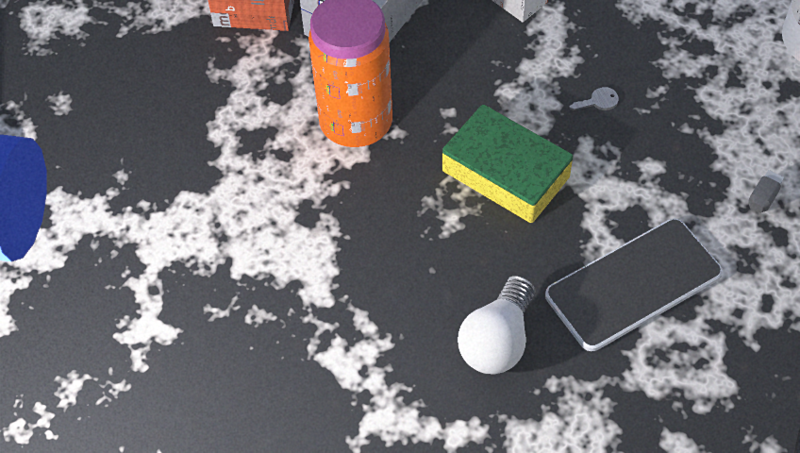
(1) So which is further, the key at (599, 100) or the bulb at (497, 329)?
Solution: The key.
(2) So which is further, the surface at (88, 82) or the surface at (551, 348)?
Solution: The surface at (88, 82).
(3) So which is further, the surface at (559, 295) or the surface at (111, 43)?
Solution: The surface at (111, 43).
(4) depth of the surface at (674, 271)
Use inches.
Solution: 43.6 inches.
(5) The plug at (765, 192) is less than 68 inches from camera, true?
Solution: Yes.
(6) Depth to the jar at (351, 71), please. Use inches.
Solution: 43.1 inches.
